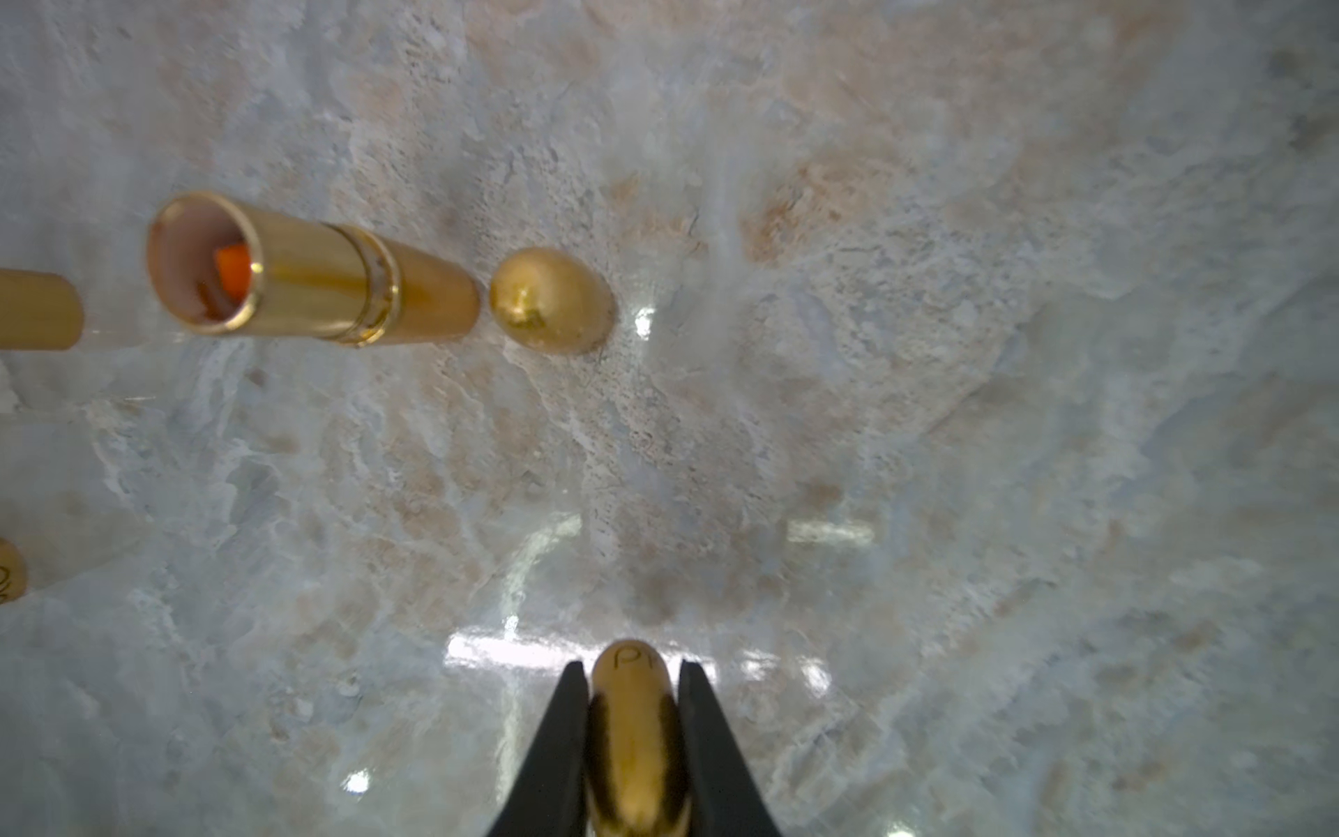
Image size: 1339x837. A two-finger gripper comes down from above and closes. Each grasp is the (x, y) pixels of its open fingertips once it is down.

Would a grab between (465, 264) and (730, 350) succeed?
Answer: No

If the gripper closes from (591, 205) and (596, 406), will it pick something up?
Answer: Yes

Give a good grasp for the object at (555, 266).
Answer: [[563, 173], [612, 429]]

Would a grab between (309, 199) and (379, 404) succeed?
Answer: Yes

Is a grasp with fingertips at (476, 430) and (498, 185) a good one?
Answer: No

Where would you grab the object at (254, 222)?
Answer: [[364, 407], [381, 167]]

